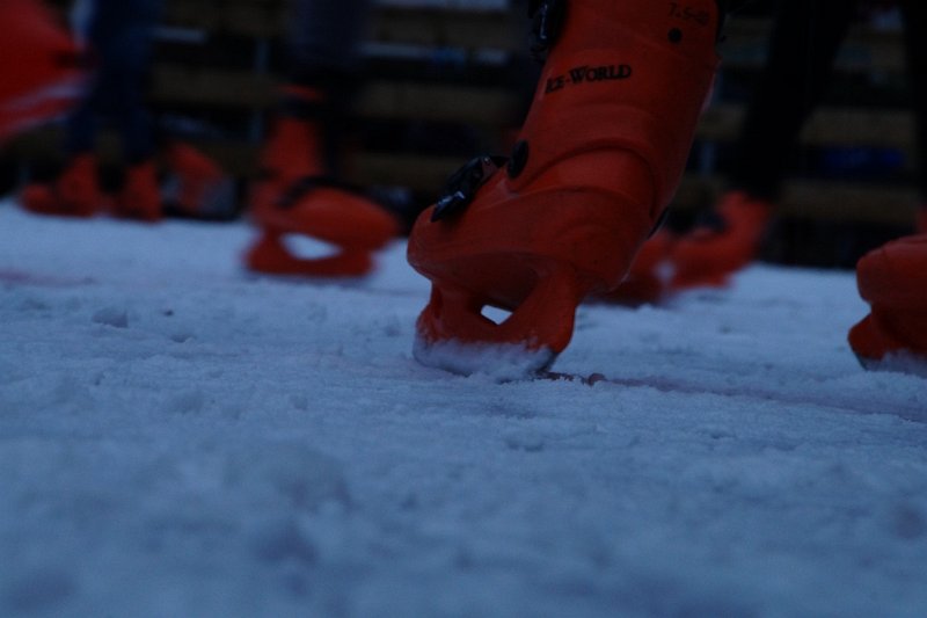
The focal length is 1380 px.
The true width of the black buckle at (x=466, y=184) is 0.025m.
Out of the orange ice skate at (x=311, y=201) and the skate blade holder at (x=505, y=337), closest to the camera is the skate blade holder.
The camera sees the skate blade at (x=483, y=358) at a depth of 1.065m.
